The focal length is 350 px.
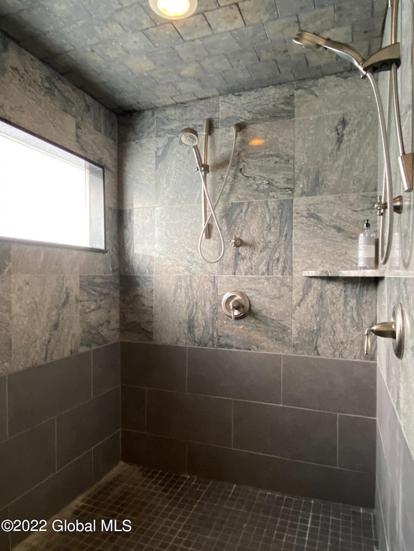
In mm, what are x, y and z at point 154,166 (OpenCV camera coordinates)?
(-319, -671, 2137)

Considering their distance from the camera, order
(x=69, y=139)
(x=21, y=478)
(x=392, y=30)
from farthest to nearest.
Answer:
(x=69, y=139) → (x=21, y=478) → (x=392, y=30)

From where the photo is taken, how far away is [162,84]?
1.87 metres

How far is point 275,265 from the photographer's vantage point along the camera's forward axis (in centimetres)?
188

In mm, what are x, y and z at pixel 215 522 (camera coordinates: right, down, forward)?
(38, 1176, 1653)

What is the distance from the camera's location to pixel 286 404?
1857 millimetres

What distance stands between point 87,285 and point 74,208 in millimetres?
457

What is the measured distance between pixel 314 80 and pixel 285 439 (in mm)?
1895

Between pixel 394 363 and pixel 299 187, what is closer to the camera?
pixel 394 363

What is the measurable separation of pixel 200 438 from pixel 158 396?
0.35 metres

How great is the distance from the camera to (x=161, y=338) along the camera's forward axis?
6.95ft

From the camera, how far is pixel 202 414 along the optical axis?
6.63 ft

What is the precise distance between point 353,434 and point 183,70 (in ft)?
6.59

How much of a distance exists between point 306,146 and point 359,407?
1356mm

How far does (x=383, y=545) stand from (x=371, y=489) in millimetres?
422

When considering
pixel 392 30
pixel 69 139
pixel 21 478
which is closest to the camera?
pixel 392 30

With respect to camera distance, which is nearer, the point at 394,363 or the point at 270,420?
the point at 394,363

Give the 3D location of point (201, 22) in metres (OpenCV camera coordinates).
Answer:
(-0.02, -1.02, 1.41)

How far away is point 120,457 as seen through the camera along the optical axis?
7.20 ft

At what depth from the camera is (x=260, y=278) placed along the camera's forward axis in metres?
1.91

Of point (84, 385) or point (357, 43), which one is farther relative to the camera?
point (84, 385)

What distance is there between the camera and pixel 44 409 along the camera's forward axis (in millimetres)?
1647

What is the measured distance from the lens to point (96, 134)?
2.03m
